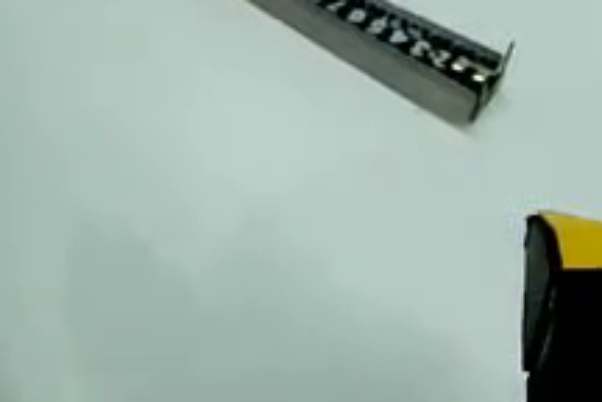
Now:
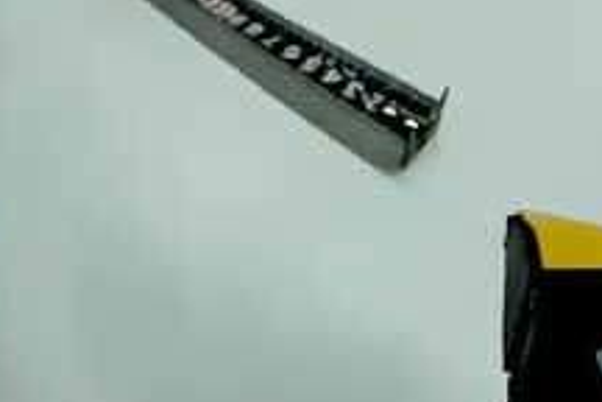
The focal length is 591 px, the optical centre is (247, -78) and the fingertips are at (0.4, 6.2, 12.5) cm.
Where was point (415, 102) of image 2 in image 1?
[482, 57]
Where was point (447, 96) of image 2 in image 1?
[512, 50]
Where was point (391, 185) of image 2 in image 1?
[459, 139]
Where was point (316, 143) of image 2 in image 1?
[382, 100]
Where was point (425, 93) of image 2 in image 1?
[490, 48]
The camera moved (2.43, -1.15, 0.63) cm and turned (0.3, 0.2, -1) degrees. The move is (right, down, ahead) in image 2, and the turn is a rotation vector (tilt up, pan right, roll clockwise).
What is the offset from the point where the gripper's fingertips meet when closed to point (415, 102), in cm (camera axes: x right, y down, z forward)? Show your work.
Same point in image 1: (482, 57)
Lens distortion: too large to triangulate
Depth: about 19.8 cm
Right of the camera: about 6.0 cm
Down from the camera: about 6.4 cm
From the fingertips = (right, down, depth) - fingertips = (6.0, 6.4, 19.8) - (0.4, 6.2, 12.5) = (5.6, 0.2, 7.3) cm
Is that point where the fingertips would close? no
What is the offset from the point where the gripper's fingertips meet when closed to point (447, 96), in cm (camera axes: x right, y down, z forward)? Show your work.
Same point in image 1: (512, 50)
Lens distortion: too large to triangulate
Depth: about 19.2 cm
Right of the camera: about 7.0 cm
Down from the camera: about 6.0 cm
From the fingertips = (right, down, depth) - fingertips = (7.0, 6.0, 19.2) - (0.4, 6.2, 12.5) = (6.6, -0.2, 6.7) cm
Is that point where the fingertips would close? no
